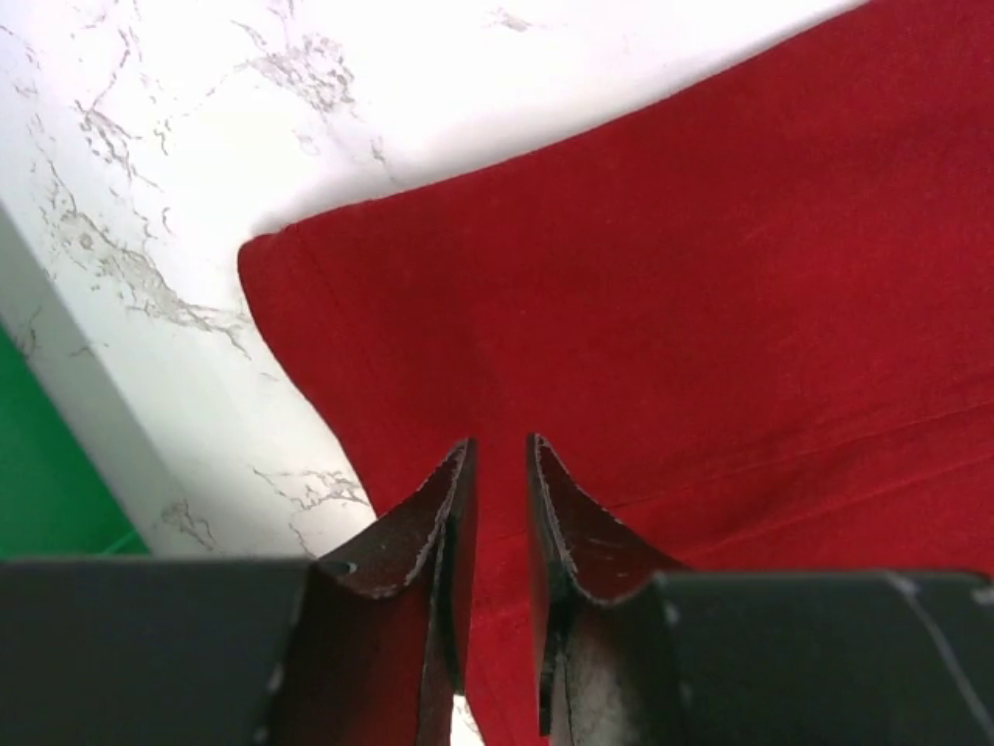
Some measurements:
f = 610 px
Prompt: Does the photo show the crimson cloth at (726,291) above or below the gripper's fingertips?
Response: above

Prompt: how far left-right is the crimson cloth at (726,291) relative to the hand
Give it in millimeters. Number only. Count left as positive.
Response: -62

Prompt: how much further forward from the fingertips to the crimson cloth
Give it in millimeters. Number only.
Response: 44

